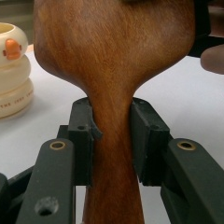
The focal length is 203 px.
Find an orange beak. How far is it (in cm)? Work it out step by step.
Pixel: (13, 48)
Endpoints: (12, 39), (12, 59)
Size in the image = 59 - 39 = 20 px
Physical size ~ 2.1 cm
Distance = focal length * physical size / size in the image = 203 * 2.1 / 20 = 21.3 cm
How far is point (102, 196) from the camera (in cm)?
7.9
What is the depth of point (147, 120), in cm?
7.3
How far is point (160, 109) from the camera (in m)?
0.281
